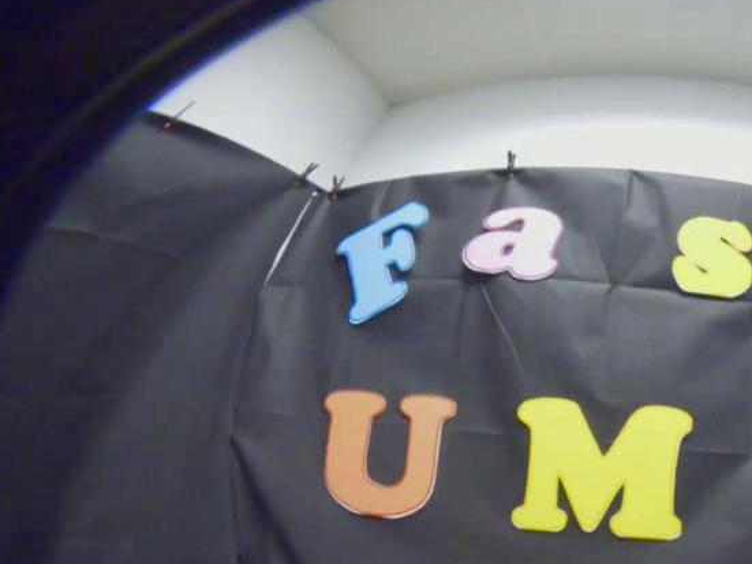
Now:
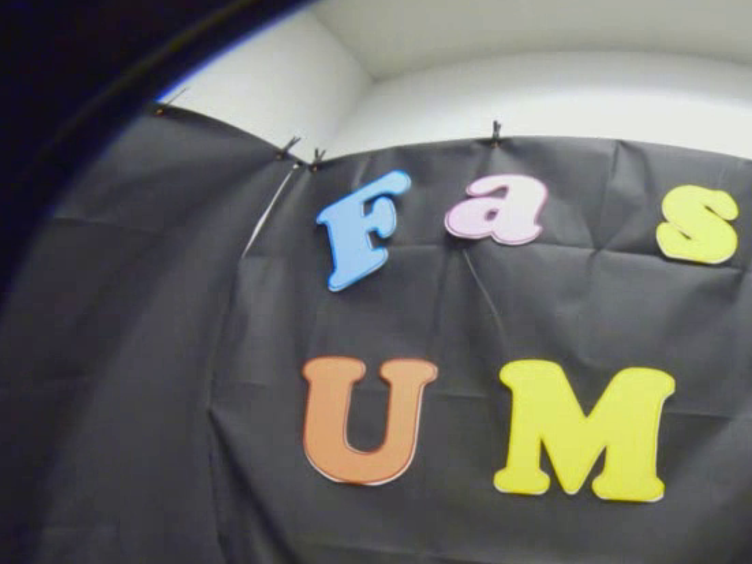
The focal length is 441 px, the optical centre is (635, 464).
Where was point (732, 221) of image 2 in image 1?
[747, 253]
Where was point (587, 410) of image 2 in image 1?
[604, 448]
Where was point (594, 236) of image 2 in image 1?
[610, 271]
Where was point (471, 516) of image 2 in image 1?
[489, 551]
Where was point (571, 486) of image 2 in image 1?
[588, 524]
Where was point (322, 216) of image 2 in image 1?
[342, 246]
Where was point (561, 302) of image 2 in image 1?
[578, 338]
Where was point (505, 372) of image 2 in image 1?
[523, 409]
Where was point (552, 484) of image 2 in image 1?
[569, 521]
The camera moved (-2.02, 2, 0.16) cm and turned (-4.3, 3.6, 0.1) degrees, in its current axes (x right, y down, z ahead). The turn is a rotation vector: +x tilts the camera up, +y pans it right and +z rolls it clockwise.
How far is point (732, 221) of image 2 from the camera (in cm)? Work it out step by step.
In image 1: (747, 253)
Lens distortion: too large to triangulate
Depth by eye ~ 89.3 cm
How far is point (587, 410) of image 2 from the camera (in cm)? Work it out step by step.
In image 1: (604, 448)
Lens distortion: too large to triangulate
Depth by eye ~ 86.5 cm
